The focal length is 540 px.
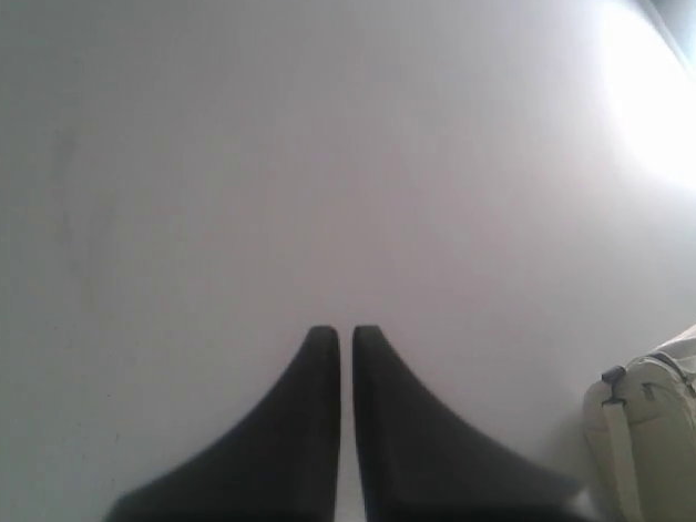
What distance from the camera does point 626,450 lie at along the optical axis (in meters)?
1.052

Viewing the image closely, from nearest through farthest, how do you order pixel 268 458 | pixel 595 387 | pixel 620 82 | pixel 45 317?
pixel 268 458
pixel 45 317
pixel 595 387
pixel 620 82

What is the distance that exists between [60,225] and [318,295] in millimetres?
375

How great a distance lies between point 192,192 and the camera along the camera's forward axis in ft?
2.621

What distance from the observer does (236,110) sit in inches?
34.88

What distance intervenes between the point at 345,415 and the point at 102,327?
65.0 centimetres

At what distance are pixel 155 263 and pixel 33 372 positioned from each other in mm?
192

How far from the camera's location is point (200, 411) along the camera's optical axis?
711 mm

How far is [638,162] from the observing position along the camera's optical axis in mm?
1654

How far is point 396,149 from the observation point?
3.524 ft

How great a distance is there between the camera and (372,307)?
918 mm

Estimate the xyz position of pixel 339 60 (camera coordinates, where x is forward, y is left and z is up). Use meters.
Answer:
(1.062, 0.016, 0.396)

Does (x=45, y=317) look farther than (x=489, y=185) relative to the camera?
No

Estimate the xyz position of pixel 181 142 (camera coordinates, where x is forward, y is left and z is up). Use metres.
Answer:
(0.815, 0.251, 0.179)

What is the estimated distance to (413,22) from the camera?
4.074 ft

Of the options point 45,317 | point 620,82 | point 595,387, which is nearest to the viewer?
point 45,317

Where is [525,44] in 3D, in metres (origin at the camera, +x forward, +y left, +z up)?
(1.502, -0.494, 0.601)

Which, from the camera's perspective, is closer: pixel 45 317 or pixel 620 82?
pixel 45 317

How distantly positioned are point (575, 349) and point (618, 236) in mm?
416

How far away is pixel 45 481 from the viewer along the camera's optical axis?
598mm

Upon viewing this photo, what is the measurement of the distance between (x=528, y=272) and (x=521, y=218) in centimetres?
12.8

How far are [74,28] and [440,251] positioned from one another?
27.94 inches

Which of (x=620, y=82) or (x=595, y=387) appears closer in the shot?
(x=595, y=387)
